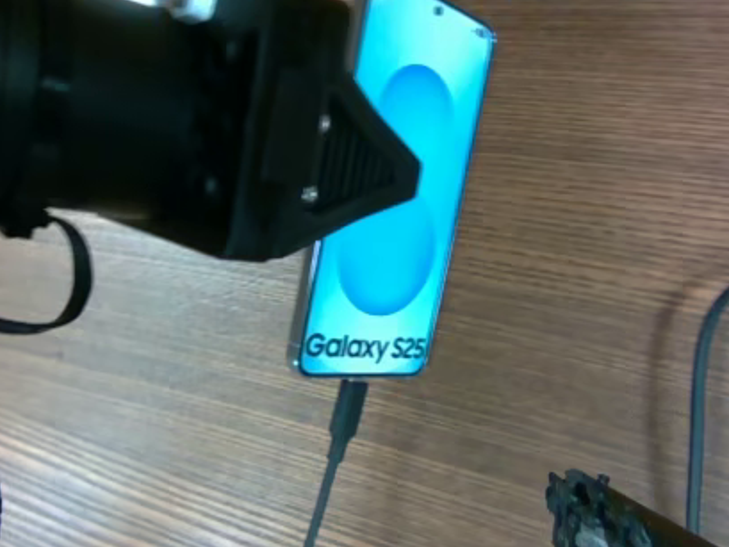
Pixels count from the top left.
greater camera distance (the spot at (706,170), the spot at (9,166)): spot at (706,170)
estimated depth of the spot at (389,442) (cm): 26.1
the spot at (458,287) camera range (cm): 25.4
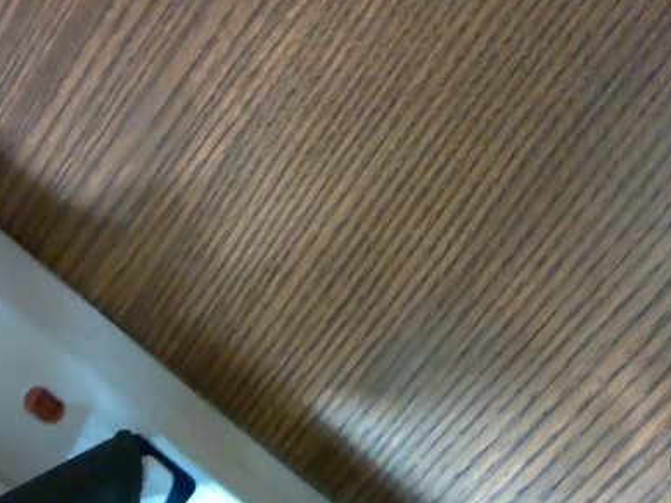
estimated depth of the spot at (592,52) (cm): 9.6
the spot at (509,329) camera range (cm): 10.6
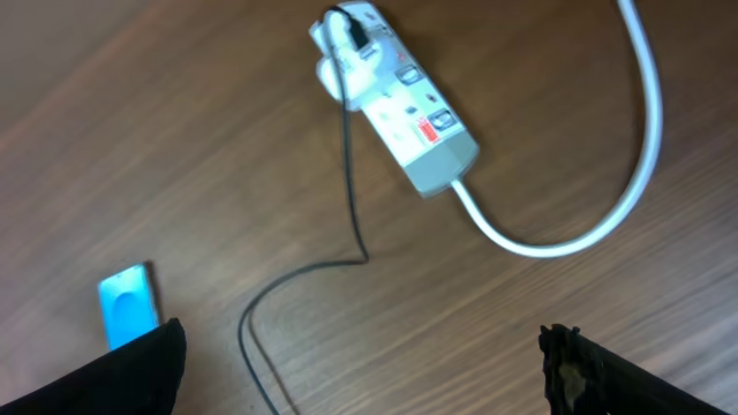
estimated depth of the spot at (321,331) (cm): 35.4
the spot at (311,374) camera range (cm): 35.1
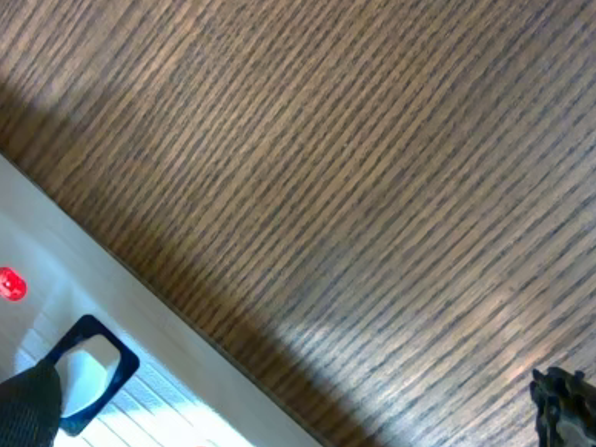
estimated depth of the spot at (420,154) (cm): 10.3
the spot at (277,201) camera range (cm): 11.0
